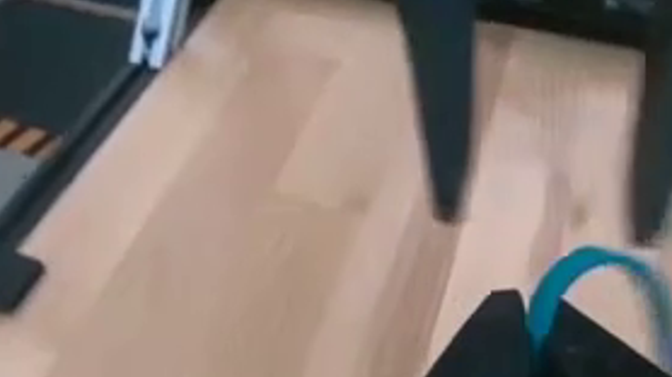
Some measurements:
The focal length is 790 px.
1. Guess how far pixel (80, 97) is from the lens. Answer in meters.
Roughly 0.432 m.
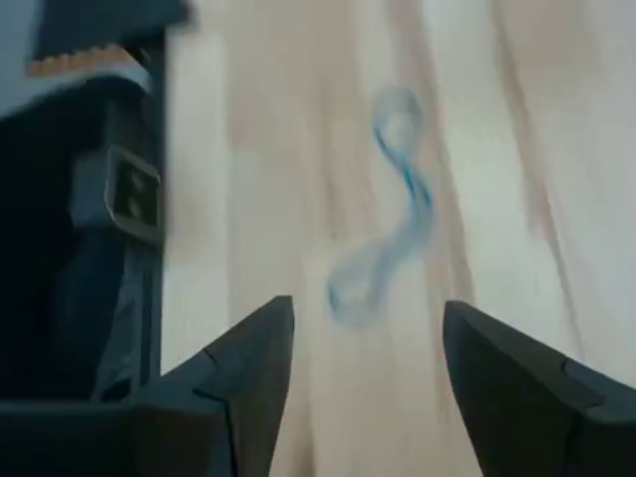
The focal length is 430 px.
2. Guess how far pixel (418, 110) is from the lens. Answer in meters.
Roughly 0.261 m.
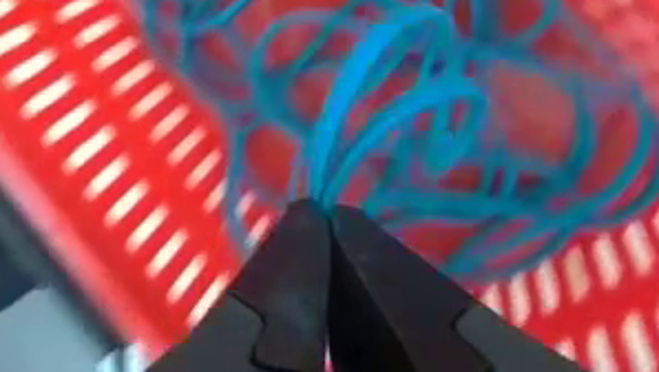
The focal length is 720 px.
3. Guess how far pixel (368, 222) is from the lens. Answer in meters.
Roughly 0.100 m.
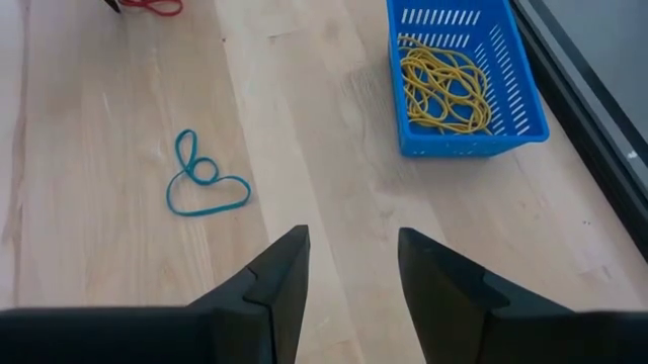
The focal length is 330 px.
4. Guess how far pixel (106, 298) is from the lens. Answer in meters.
Roughly 0.243 m.
